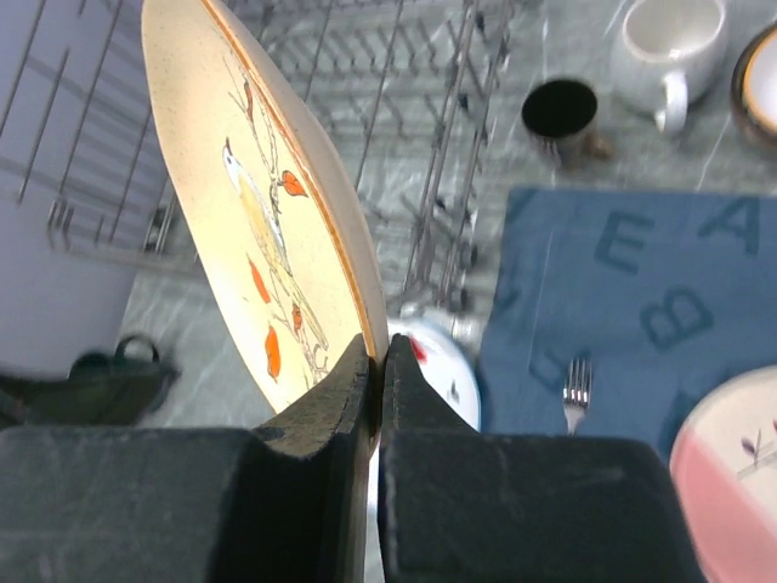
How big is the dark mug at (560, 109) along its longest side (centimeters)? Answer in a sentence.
The real-world length of the dark mug at (560, 109) comes to approximately 8.5 centimeters.
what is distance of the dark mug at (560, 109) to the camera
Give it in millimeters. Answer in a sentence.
Along the camera's viewing axis, the dark mug at (560, 109) is 460 millimeters out.
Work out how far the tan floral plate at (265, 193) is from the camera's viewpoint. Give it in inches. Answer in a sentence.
The depth of the tan floral plate at (265, 193) is 7.7 inches.
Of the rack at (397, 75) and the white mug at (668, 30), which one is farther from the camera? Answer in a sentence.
Of the white mug at (668, 30) and the rack at (397, 75), the one farther from the camera is the rack.
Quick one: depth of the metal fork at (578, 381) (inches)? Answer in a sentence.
Along the camera's viewing axis, the metal fork at (578, 381) is 17.7 inches out.
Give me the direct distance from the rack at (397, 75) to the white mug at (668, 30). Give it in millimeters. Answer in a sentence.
In the real scene, the rack at (397, 75) and the white mug at (668, 30) are separated by 309 millimeters, point to point.
